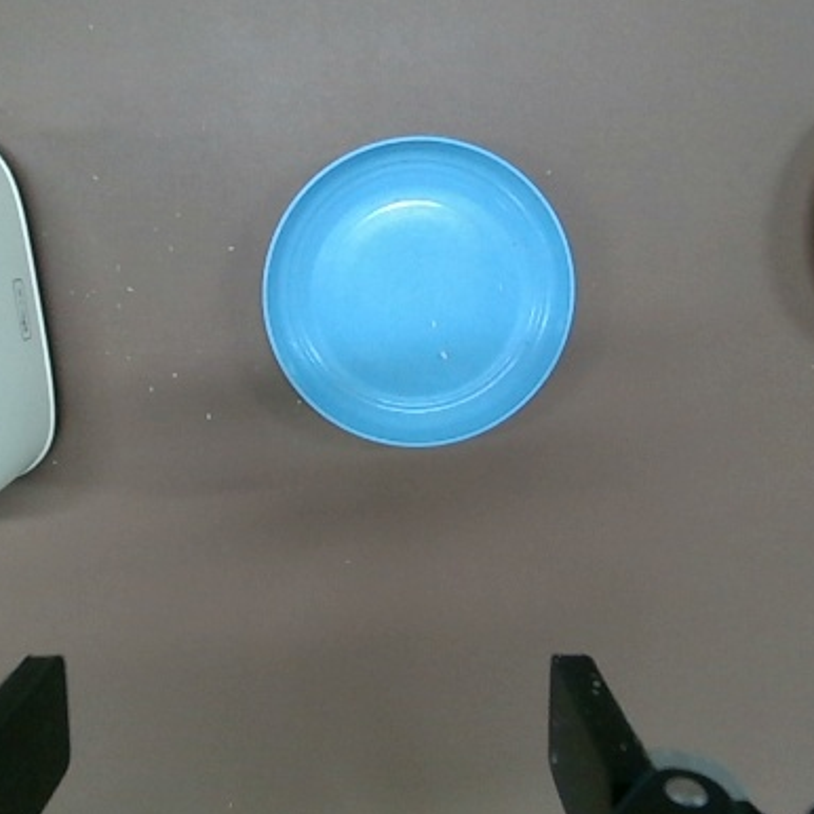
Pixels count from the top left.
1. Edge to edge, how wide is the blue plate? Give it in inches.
About 7.8 inches across.
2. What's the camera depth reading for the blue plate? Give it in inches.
21.0 inches from the camera.
